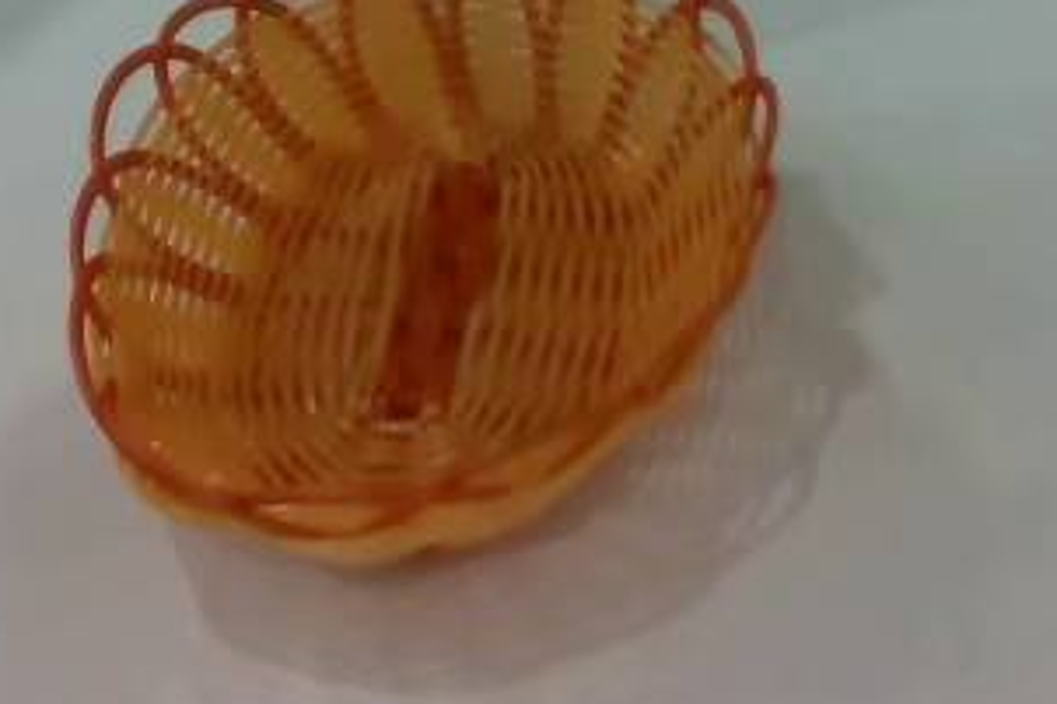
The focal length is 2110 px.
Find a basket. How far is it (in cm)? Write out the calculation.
Pixel: (421, 232)
Edge pixels: (75, 232), (761, 232)
Size in the image = 761 - 75 = 686 px
Real size ≈ 15.4 cm
Distance = focal length · real size / size in the image = 2110 · 15.4 / 686 = 47.4 cm
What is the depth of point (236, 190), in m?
0.46
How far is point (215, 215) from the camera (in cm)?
45.5
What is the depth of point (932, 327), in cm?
45.8
